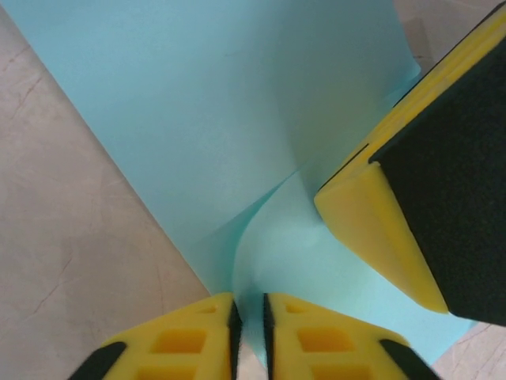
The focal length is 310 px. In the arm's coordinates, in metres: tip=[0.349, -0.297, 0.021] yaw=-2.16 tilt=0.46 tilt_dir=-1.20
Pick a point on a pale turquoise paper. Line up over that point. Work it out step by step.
Pale turquoise paper: pixel (225, 106)
Spot straight below the gripper: (250, 307)
Gap right in the picture: about -0.006 m
Gap up in the picture: about 0.058 m
Picture right, in the arm's axes = (cos(yaw), sin(yaw)) = (cos(-2.16), sin(-2.16)) = (-0.556, -0.831)
Picture up, in the arm's axes = (-sin(yaw), cos(yaw)) = (0.831, -0.556)
Move = gap right * picture right + gap up * picture up = -0.006 * (-0.556, -0.831) + 0.058 * (0.831, -0.556) = (0.052, -0.027) m
Target = tip + move = (0.349, -0.297) + (0.052, -0.027) = (0.401, -0.324) m
Distance to move = sqrt(0.052^2 + (-0.027)^2) = 0.059 m
Lined up to begin with (within 0.02 m)? 0.059 >= 0.02, so no
